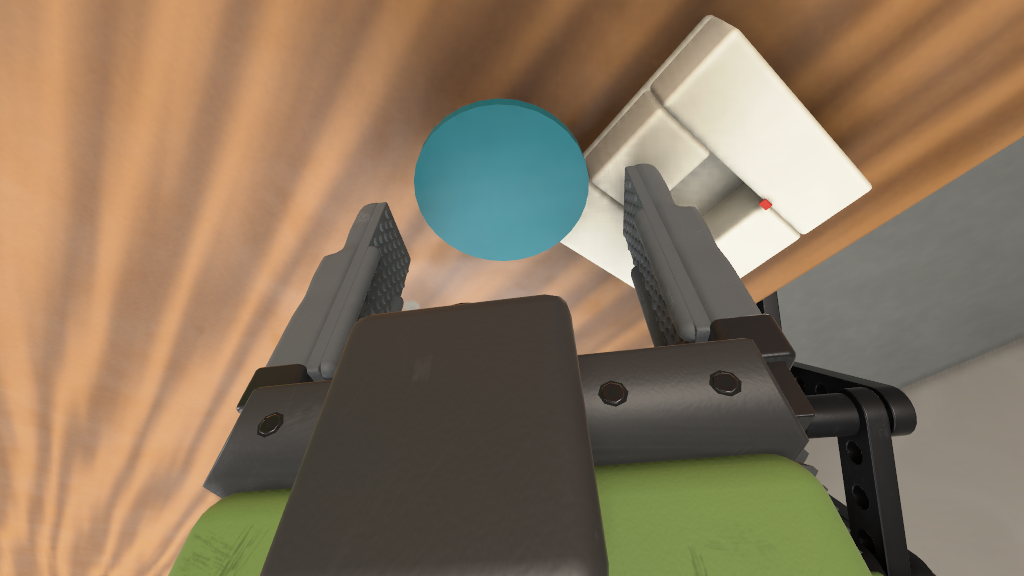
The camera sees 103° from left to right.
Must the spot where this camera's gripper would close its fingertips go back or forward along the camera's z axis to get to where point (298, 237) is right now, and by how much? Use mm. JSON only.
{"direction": "forward", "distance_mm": 45}

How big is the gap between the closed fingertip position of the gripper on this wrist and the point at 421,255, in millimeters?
70

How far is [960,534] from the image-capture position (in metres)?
1.342

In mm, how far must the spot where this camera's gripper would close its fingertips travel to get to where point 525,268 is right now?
62

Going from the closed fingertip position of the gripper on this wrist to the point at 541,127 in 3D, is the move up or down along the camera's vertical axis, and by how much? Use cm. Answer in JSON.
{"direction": "up", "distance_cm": 2.3}

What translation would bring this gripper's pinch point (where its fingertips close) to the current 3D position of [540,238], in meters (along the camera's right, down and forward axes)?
(0.012, 0.008, 0.000)

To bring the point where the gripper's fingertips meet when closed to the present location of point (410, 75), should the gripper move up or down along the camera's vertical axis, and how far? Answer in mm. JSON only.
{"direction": "up", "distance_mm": 51}

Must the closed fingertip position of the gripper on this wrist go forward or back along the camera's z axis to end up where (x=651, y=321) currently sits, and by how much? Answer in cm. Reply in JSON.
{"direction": "back", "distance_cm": 3.6}

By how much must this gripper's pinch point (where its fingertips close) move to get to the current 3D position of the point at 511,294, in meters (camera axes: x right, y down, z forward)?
(0.001, 0.030, 0.072)

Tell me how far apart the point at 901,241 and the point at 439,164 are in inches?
58.20

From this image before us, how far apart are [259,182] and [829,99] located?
0.234m

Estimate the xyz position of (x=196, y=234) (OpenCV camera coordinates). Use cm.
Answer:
(-15.2, -2.6, 19.9)

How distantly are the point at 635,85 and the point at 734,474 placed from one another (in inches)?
5.58

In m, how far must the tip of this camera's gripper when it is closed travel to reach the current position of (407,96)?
0.059

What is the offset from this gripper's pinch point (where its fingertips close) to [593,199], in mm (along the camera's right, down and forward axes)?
(33, -7, 3)

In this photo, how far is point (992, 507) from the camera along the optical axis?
1313mm

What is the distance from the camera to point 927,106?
0.160m

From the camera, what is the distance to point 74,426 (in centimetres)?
32.2

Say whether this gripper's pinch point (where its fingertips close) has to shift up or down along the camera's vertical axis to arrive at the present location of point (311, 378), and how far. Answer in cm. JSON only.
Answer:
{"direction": "down", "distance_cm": 4.8}

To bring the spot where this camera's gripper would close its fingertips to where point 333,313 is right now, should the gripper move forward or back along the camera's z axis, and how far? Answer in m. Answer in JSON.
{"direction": "back", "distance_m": 0.046}
